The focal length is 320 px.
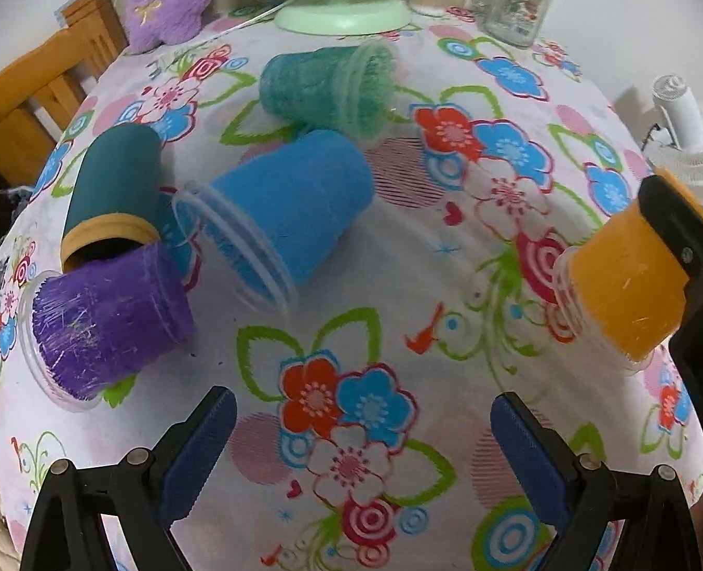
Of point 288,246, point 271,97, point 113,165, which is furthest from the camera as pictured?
point 271,97

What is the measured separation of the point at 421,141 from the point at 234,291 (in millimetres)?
164

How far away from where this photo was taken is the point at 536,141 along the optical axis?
0.22 meters

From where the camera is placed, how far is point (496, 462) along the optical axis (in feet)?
0.45

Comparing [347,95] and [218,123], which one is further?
[218,123]

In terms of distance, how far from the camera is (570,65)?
30.5 cm

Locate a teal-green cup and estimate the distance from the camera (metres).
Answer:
[327, 89], 0.159 metres

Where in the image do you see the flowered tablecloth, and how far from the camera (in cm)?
(410, 249), 18.0 cm

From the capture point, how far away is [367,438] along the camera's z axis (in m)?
0.14

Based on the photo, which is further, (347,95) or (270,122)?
(270,122)

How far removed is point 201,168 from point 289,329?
5.46 inches

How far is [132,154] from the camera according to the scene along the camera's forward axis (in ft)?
0.50

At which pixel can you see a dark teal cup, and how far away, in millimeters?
[109,192], 135 millimeters

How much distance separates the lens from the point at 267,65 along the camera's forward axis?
177mm

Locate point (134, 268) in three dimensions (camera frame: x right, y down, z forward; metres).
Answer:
(-0.096, -0.009, 0.118)

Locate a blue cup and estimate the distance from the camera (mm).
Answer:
(286, 218), 120 mm

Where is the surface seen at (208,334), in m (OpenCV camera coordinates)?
(-0.079, 0.026, 0.161)

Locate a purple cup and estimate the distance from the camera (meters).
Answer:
[104, 322], 0.106 meters

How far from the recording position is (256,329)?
0.534 feet

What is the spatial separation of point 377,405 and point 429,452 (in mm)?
37

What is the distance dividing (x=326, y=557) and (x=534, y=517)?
0.12 m

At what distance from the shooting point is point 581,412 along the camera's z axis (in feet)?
0.48
